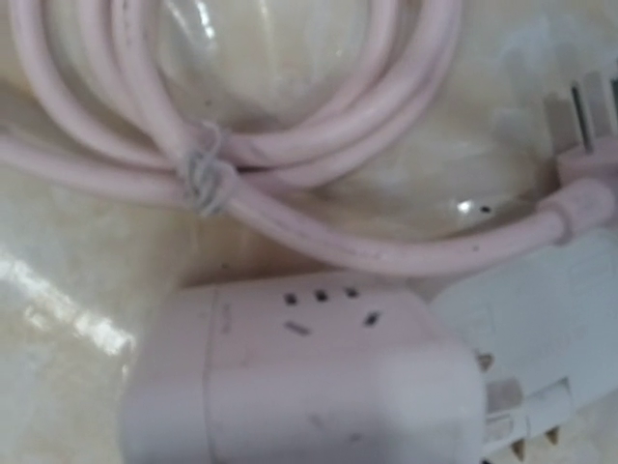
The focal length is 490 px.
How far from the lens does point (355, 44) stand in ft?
0.367

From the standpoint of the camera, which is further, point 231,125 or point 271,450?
point 231,125

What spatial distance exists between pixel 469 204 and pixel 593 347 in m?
0.056

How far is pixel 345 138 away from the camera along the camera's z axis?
0.105 meters

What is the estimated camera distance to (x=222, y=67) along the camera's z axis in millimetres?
109

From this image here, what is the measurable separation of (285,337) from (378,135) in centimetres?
5.2

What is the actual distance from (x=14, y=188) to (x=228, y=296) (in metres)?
0.059

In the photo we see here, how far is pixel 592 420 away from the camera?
0.148 metres

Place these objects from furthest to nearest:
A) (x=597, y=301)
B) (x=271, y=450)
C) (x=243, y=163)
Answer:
(x=597, y=301), (x=243, y=163), (x=271, y=450)

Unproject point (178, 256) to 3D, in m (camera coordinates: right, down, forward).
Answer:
(-0.030, 0.006, 0.117)

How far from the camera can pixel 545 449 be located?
0.147 m

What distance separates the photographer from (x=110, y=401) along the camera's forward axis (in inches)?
4.83

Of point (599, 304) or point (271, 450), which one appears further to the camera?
point (599, 304)

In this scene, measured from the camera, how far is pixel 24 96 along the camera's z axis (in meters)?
0.104

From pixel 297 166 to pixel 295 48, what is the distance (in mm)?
28

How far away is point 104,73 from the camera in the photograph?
102 mm

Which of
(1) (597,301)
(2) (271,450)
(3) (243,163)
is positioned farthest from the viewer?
(1) (597,301)

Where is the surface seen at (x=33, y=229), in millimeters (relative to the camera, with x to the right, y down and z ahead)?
(-66, -1, 111)

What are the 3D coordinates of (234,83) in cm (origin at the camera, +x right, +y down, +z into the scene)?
(-1.6, -3.4, 11.0)

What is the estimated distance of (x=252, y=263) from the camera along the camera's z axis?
0.394 feet
